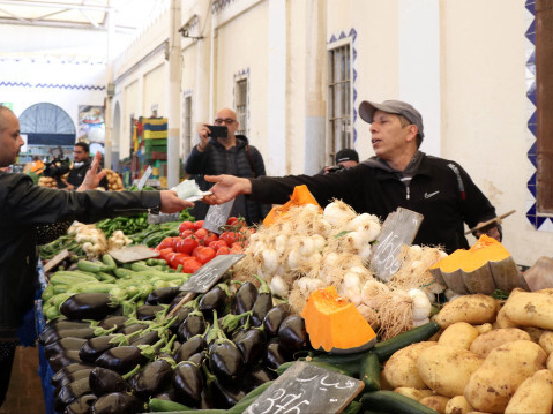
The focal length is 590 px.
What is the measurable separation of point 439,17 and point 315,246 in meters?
3.80

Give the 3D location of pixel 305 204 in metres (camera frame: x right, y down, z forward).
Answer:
(0.13, -0.01, 2.75)

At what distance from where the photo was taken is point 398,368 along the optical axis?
1.59m

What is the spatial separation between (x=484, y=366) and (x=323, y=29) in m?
6.38

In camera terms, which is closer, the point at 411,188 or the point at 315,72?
the point at 411,188

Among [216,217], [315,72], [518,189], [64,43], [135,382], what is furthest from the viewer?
[64,43]

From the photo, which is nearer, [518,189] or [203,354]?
[203,354]

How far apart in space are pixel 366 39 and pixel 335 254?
492 centimetres

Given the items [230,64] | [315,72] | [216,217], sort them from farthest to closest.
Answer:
[230,64]
[315,72]
[216,217]

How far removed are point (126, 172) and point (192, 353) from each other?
53.7ft

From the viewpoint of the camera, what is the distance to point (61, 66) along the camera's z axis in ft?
81.6

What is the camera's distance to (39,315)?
10.2ft

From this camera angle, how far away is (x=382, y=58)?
6346 millimetres

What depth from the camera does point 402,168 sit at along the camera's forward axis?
3278 millimetres

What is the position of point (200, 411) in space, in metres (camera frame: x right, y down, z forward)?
(-0.21, 0.56, 1.62)

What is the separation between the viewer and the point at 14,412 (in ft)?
13.7

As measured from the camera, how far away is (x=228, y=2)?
11262mm

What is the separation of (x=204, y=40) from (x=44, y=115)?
15.2 m

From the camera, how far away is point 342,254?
7.46ft

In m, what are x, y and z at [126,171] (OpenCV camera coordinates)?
(-4.65, -1.11, 18.31)

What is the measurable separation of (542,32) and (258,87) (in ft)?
20.1

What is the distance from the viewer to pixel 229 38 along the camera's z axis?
11450 millimetres

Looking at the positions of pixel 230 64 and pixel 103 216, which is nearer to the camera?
pixel 103 216
